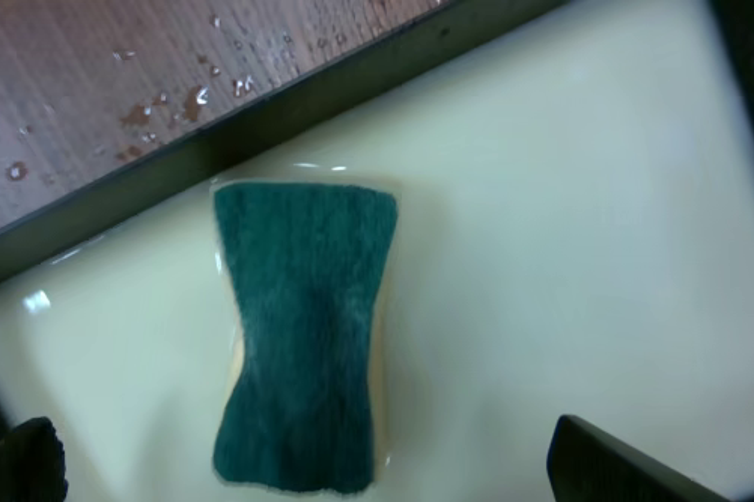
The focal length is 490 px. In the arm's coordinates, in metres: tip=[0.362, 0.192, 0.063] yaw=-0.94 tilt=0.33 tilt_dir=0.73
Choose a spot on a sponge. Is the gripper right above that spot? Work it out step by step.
Sponge: pixel (303, 232)
Going straight down, the gripper lands at: (308, 376)
Error right in the image ≈ -0.002 m
Error up in the image ≈ 0.038 m
Image right, in the arm's axes = (cos(yaw), sin(yaw)) = (cos(-0.94), sin(-0.94)) = (0.590, -0.808)
Image up, in the arm's axes = (-sin(yaw), cos(yaw)) = (0.808, 0.590)
Move = error right * image right + error up * image up = -0.002 * (0.590, -0.808) + 0.038 * (0.808, 0.590) = (0.030, 0.024) m
New position = tip + move = (0.362, 0.192) + (0.030, 0.024) = (0.392, 0.216) m
Distance to move = sqrt(0.030^2 + 0.024^2) = 0.038 m
Lined up (within 0.02 m)? 0.038 >= 0.02, so no
